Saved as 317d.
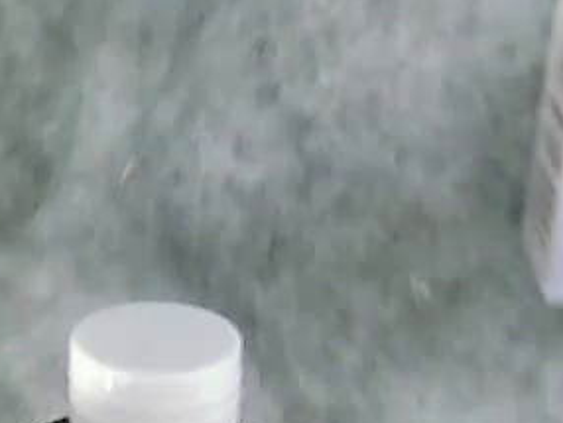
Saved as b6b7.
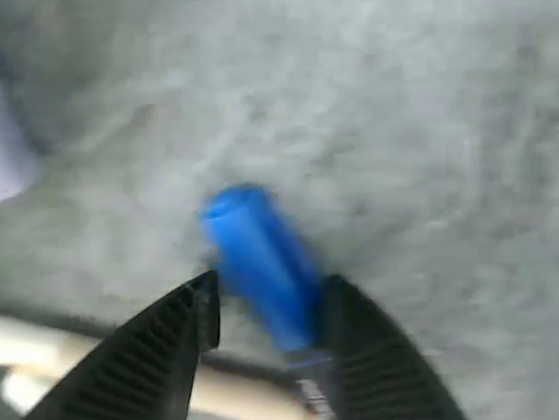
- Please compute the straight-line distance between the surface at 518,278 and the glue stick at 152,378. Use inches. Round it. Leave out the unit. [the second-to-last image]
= 2
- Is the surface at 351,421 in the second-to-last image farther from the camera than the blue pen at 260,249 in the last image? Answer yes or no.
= yes
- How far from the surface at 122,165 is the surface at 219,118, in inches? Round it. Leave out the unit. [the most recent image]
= 1
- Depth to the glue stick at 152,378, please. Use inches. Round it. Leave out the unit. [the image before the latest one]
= 4
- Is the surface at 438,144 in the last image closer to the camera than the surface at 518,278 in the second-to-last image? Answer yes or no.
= yes
